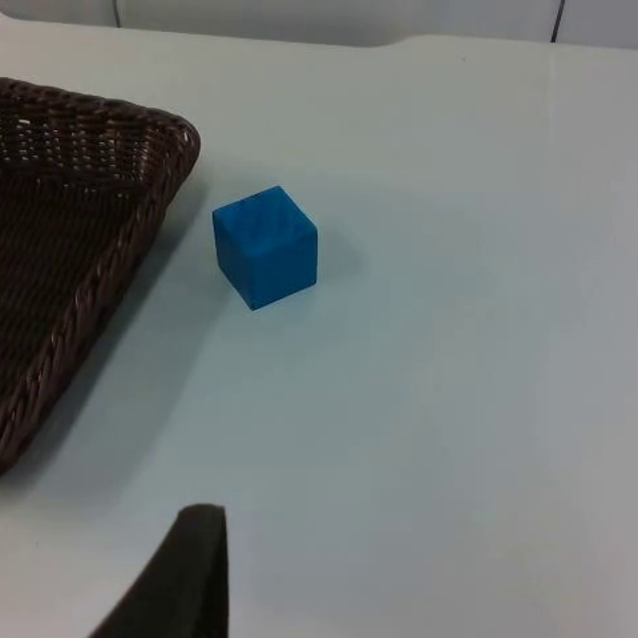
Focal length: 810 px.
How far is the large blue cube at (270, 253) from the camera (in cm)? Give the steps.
True size ~ 6.7 cm
Endpoints: (246, 197), (289, 296)
Size in pixels = sqrt((289 - 246)**2 + (296 - 197)**2) = 108 px
Depth = focal length * true size / size in pixels = 810 * 6.7 / 108 = 50.2 cm
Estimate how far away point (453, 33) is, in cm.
70.2
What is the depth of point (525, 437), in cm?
44.2
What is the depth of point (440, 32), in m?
0.70
